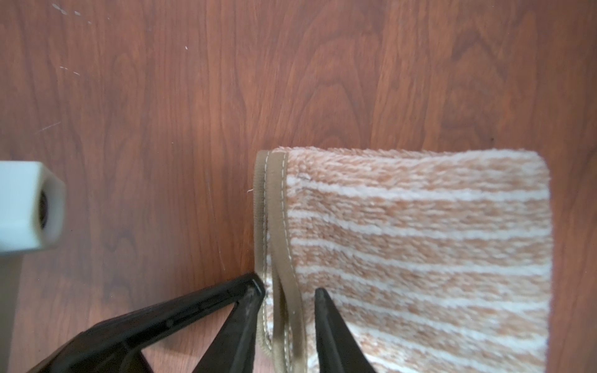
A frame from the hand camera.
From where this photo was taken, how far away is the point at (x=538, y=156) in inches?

Relative to the camera, the point at (x=538, y=156) sits at a depth of 3.8 in.

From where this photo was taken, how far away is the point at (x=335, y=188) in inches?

Relative to the camera, the point at (x=335, y=188) sits at a depth of 4.1 in.

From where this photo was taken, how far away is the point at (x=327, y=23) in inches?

Relative to the camera, the point at (x=327, y=23) sits at a depth of 4.4 in.

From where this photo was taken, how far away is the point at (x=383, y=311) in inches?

Relative to the camera, the point at (x=383, y=311) sits at a depth of 4.1 in.

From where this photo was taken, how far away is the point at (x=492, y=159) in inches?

Relative to the camera, the point at (x=492, y=159) sits at a depth of 3.9 in.

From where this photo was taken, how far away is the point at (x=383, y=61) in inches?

Relative to the camera, the point at (x=383, y=61) sits at a depth of 4.3 in.

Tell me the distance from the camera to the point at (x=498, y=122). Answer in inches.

The depth of the point at (x=498, y=122) is 4.0 in.

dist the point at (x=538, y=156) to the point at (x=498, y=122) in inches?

A straight line from the point at (x=538, y=156) to the point at (x=498, y=122) would be 0.9 in long.

